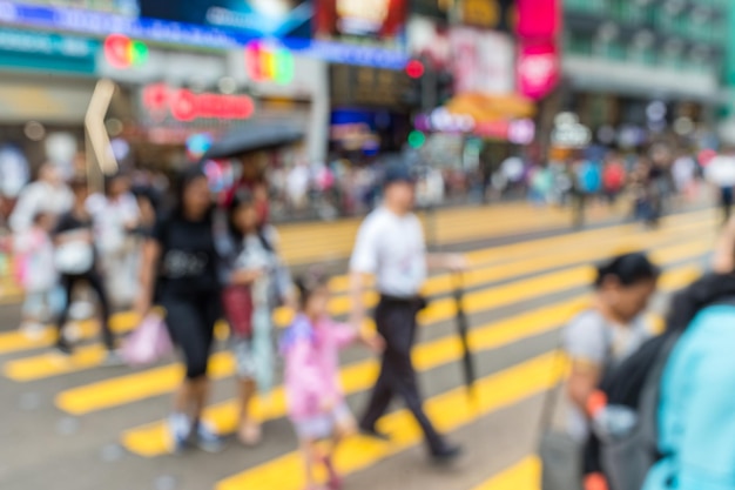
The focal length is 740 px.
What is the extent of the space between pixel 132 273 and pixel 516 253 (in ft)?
25.5

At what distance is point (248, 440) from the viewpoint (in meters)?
5.31

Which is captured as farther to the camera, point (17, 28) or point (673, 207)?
point (673, 207)

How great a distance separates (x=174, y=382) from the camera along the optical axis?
6.82 metres

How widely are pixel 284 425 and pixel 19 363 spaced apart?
3.24 meters

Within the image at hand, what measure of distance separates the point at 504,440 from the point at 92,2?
748 inches

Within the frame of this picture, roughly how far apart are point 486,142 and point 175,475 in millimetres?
34636

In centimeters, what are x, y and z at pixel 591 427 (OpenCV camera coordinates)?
(70, 57, 233)

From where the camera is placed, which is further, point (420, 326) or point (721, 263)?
point (420, 326)

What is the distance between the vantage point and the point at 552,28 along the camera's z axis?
39219mm

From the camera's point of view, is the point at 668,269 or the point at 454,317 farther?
the point at 668,269

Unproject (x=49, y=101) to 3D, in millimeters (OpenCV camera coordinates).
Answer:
(-8907, -4017, 20875)

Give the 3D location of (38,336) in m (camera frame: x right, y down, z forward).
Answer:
(-3.70, 1.03, 8.35)

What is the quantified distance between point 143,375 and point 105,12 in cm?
1630

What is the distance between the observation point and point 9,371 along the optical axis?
23.1ft

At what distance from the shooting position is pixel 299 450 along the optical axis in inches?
204

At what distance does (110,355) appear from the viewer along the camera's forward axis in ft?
24.0

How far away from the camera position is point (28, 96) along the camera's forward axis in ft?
67.1

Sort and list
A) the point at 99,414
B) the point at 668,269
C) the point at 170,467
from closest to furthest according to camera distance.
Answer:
the point at 170,467, the point at 99,414, the point at 668,269

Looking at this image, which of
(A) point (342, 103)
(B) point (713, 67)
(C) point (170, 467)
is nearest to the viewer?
(C) point (170, 467)

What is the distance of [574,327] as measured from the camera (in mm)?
3307

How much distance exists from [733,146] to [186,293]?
1549 centimetres

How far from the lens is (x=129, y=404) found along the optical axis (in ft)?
20.2
